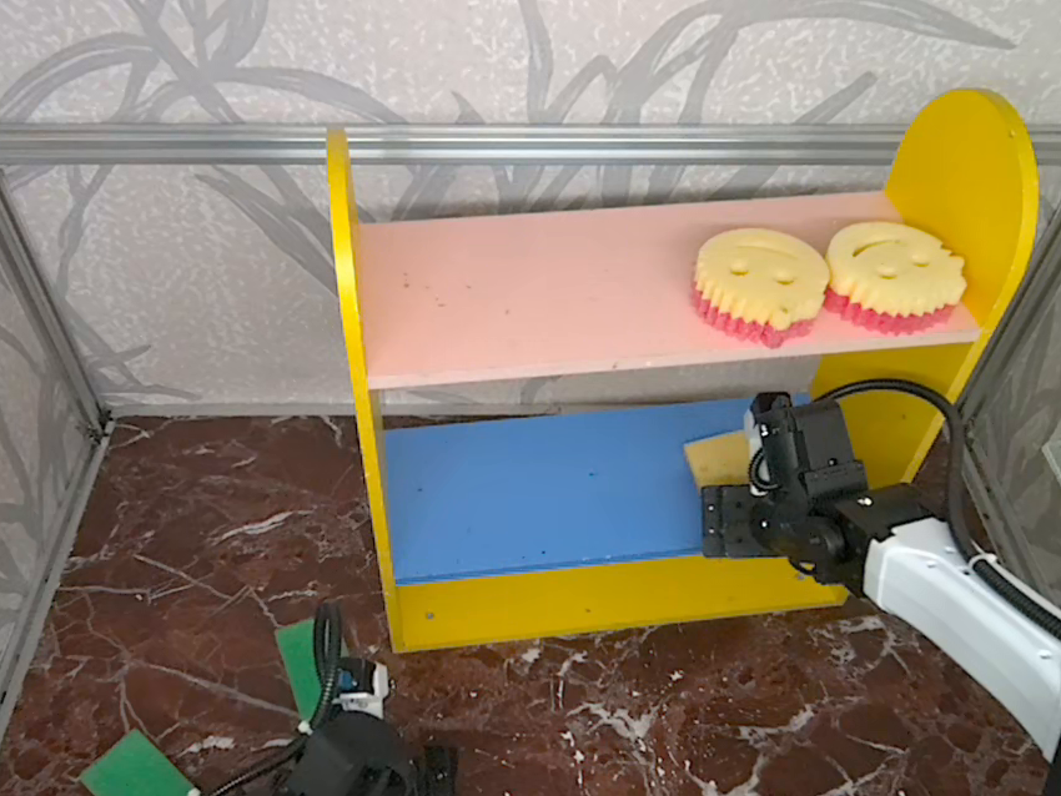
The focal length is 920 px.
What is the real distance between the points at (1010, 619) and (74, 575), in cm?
95.7
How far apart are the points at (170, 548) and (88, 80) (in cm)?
51.4
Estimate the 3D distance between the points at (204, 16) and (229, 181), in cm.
17.6
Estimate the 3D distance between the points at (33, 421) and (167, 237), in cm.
29.4
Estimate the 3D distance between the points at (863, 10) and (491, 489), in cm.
59.2
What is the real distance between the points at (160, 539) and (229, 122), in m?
0.48
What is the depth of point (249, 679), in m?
0.99
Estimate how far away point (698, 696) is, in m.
0.97
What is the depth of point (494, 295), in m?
0.76
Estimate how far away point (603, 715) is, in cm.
95.9
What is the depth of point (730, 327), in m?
0.72
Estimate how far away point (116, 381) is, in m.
1.24
